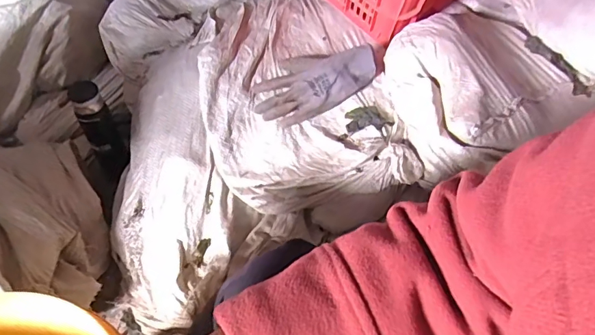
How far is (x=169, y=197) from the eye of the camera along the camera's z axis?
0.844 metres

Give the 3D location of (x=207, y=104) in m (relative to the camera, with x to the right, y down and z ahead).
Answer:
(-0.170, -0.120, 0.862)

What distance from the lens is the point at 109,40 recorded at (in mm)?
1133

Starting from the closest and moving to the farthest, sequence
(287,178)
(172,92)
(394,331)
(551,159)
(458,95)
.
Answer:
(551,159)
(394,331)
(458,95)
(287,178)
(172,92)

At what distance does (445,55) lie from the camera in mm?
760

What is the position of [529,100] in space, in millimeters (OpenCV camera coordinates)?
(396, -114, 779)

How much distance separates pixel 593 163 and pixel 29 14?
128.9cm

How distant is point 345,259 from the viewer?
32.3 cm

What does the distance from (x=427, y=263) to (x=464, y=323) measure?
1.78 inches

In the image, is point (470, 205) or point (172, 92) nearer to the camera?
point (470, 205)

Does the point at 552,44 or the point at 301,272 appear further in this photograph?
the point at 552,44

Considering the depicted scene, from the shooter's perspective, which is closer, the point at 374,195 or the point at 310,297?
the point at 310,297

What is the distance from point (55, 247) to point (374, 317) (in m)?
0.698

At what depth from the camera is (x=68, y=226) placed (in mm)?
853

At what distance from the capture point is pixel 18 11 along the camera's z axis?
1134mm

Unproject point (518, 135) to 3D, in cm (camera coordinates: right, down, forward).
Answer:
(35.2, -5.2, 72.6)

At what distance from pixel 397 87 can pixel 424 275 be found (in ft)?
1.876

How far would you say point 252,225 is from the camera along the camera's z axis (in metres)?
0.876

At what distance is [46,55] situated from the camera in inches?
45.41

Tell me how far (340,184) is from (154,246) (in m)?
0.361

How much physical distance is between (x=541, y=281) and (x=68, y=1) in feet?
4.229

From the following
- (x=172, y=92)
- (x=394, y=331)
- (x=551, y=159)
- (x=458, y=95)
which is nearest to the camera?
(x=551, y=159)

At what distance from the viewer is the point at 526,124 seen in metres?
0.742
